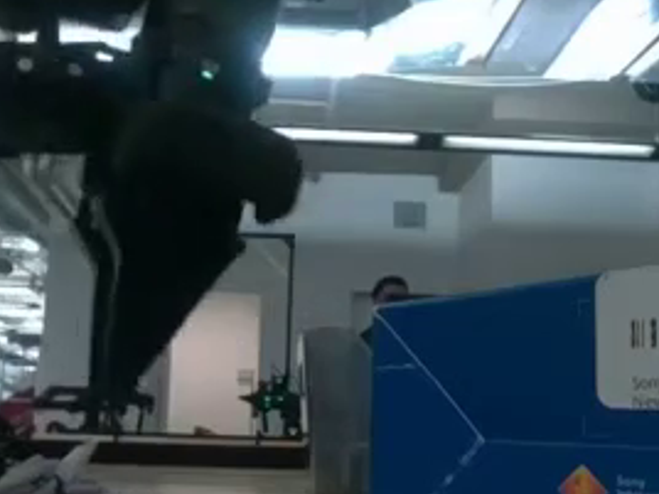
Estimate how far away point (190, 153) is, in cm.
26.2
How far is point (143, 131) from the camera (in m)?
0.258
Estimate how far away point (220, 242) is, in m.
0.310
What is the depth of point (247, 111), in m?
0.351
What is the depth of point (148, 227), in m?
0.313
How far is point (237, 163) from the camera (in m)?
0.267
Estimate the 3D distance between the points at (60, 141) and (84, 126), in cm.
3.0
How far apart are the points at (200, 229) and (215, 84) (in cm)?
7.0
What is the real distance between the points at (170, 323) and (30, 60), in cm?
11.1
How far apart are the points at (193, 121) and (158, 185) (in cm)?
5.1
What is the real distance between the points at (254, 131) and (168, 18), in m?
0.099
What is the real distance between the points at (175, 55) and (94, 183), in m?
0.091
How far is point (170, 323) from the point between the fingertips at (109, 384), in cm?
4.3
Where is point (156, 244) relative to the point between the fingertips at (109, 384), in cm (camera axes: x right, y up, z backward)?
2.3, 5.7, 2.3
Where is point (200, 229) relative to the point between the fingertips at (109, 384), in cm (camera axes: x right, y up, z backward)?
4.3, 6.1, 3.9
